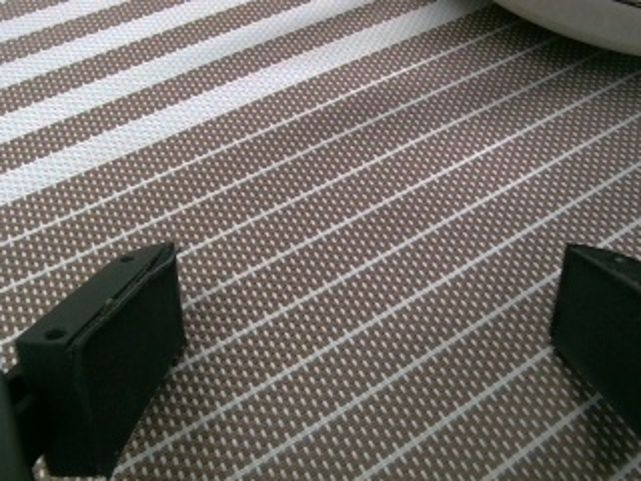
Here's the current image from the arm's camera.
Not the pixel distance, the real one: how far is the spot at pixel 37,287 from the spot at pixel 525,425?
0.117 m.
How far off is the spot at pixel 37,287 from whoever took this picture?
0.107 m.
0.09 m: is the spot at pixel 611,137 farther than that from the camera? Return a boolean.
True
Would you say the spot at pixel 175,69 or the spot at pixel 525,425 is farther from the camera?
The spot at pixel 175,69.
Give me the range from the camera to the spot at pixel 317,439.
0.090 m.
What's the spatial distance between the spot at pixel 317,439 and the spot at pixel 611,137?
0.117 m.
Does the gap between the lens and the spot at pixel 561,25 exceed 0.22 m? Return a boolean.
False
